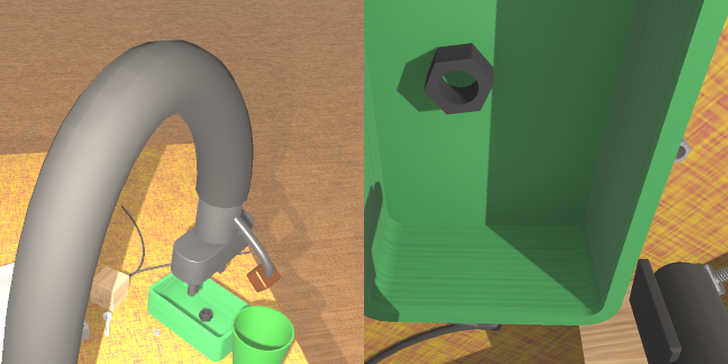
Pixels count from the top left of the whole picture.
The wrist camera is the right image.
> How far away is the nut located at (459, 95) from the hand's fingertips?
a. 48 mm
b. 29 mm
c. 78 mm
c.
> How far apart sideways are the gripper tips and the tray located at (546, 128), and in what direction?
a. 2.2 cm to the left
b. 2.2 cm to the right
b.
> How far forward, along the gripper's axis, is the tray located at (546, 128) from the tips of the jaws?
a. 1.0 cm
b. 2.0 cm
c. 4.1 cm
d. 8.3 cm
d.
